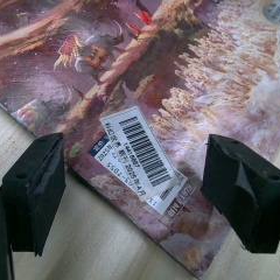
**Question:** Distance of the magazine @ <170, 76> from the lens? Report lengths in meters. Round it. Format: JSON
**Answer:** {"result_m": 0.13}

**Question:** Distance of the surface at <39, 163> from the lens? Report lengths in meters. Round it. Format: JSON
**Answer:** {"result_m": 0.07}

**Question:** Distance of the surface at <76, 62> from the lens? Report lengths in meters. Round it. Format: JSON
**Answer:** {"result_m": 0.12}

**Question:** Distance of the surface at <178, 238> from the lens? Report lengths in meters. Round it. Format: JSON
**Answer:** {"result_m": 0.10}

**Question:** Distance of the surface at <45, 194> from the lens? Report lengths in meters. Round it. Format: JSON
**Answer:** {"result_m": 0.07}

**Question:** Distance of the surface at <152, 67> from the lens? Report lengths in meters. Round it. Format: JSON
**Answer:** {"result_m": 0.13}

